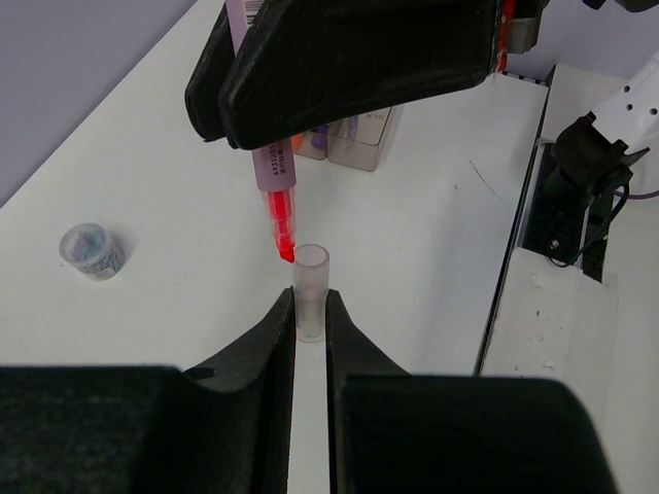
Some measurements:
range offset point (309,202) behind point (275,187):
48 cm.
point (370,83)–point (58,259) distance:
59 cm.
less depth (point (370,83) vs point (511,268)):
Point (370,83).
